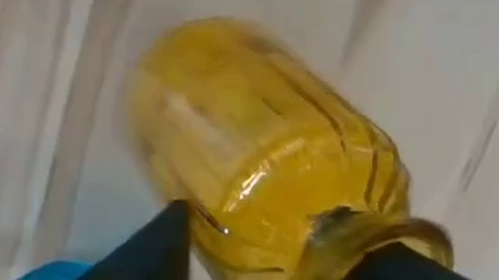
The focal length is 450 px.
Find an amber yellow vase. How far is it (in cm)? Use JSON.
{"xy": [259, 148], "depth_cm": 9.2}
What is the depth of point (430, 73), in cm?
19.1
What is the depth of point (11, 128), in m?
0.18
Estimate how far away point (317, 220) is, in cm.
8.9
